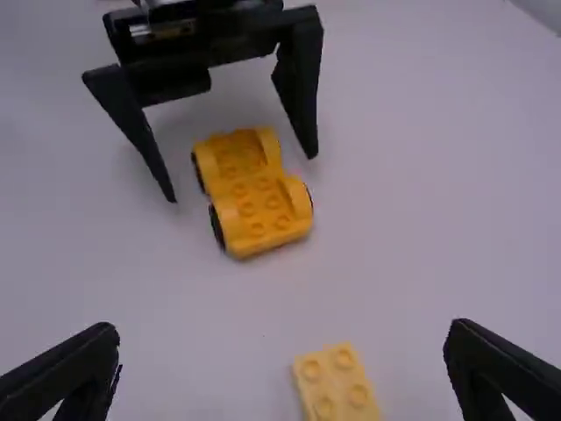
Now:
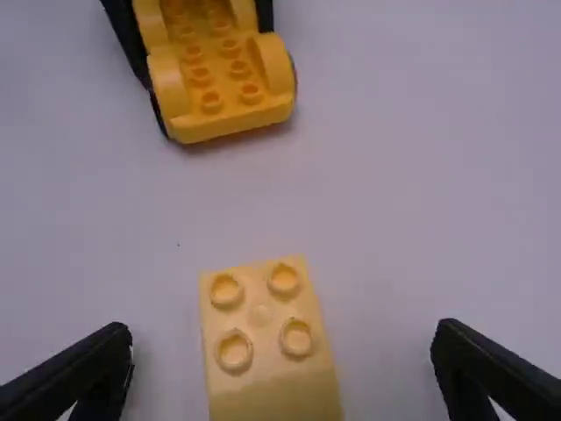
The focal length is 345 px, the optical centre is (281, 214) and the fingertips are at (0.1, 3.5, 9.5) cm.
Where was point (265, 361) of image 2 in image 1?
[342, 412]
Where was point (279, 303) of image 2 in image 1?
[343, 375]
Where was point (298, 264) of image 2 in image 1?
[350, 348]
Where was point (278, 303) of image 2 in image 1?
[342, 374]
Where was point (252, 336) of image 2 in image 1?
[333, 397]
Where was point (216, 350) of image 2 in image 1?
[315, 407]
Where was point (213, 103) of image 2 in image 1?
[258, 229]
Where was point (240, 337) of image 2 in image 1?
[327, 398]
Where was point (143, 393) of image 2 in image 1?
out of view
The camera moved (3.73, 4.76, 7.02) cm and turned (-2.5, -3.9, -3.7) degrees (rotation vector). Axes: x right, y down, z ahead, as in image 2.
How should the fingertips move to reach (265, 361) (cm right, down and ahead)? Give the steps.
Same point in image 1: (342, 412)
Lens distortion: small
Corrected for the turn = (342, 412) rotated by (2.5, 3.9, 3.7) degrees = (352, 399)
Shift in x = 352 - 265 = 87 px
Pixels from centre = 352 - 281 = 71 px
Depth = (focal length * move right - pixels from centre * move ahead) / shift = (345 * 3.73 - 71 * 7.02) / 87 = (1286.85 - 498.42) / 87 = 788.43 / 87 = 9.1 cm
Right of the camera = (x - centre x) * depth / focal length = (265 - 281) * 9.1 / 345 = -0.4 cm
Down from the camera = (y - centre y) * depth / focal length = (361 - 214) * 9.1 / 345 = 3.9 cm
From the fingertips = (right, down, depth) - fingertips = (-0.4, 3.9, 9.1) - (0.1, 3.5, 9.5) = (-0.5, 0.4, -0.4) cm
Between the fingers? yes
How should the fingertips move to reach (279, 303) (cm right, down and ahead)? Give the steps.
Same point in image 1: (343, 375)
Lens distortion: small
Corrected for the turn = (343, 375) rotated by (2.5, 3.9, 3.7) degrees = (356, 363)
Shift in x = 356 - 279 = 77 px
Pixels from centre = 356 - 281 = 75 px
Depth = (focal length * move right - pixels from centre * move ahead) / shift = (345 * 3.73 - 75 * 7.02) / 77 = (1286.85 - 526.5) / 77 = 760.35 / 77 = 9.9 cm
Right of the camera = (x - centre x) * depth / focal length = (279 - 281) * 9.9 / 345 = -0.1 cm
Down from the camera = (y - centre y) * depth / focal length = (303 - 214) * 9.9 / 345 = 2.6 cm
From the fingertips = (right, down, depth) - fingertips = (-0.1, 2.6, 9.9) - (0.1, 3.5, 9.5) = (-0.2, -0.9, 0.4) cm
Between the fingers? maybe
